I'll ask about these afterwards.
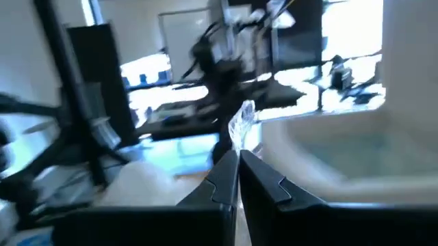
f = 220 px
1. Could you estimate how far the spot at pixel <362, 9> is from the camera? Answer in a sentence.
The spot at pixel <362, 9> is at a depth of 2.50 metres.
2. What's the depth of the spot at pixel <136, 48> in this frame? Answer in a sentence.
The camera sees the spot at pixel <136, 48> at a depth of 2.13 metres.
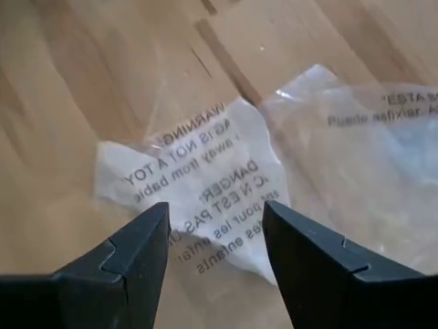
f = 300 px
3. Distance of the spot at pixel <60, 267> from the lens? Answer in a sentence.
In this image, the depth of the spot at pixel <60, 267> is roughly 0.15 metres.
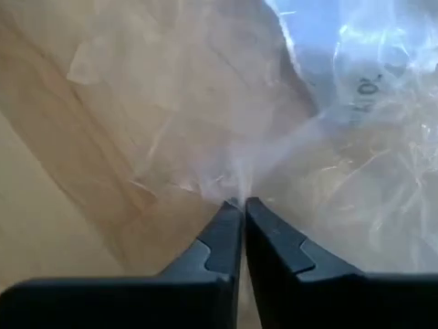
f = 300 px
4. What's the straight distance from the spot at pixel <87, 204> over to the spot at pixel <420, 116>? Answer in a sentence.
The straight-line distance between the spot at pixel <87, 204> and the spot at pixel <420, 116> is 0.12 metres.
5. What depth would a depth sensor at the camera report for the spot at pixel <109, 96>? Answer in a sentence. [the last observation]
Measured from the camera, the spot at pixel <109, 96> is 0.11 metres away.
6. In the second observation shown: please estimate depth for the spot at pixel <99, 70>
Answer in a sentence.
The spot at pixel <99, 70> lies at roughly 0.18 metres from the camera.
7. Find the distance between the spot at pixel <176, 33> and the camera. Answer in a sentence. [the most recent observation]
The spot at pixel <176, 33> has a depth from the camera of 0.11 metres.
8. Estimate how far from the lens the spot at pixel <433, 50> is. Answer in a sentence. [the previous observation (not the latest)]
The distance between the lens and the spot at pixel <433, 50> is 0.22 metres.
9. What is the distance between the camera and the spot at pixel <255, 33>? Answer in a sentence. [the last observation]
The depth at the spot at pixel <255, 33> is 0.10 metres.
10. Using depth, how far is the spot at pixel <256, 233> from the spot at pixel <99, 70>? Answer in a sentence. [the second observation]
The distance separating the spot at pixel <256, 233> and the spot at pixel <99, 70> is roughly 0.14 metres.
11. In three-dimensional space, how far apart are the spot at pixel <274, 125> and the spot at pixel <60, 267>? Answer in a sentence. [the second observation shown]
Between the spot at pixel <274, 125> and the spot at pixel <60, 267>, the distance is 0.15 metres.
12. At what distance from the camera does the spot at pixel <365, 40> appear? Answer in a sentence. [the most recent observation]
The image puts the spot at pixel <365, 40> at a depth of 0.10 metres.
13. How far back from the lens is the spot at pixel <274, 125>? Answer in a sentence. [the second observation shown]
The spot at pixel <274, 125> sits 0.19 metres from the camera.
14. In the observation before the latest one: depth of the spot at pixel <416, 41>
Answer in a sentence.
From the lens, the spot at pixel <416, 41> is about 0.22 metres away.
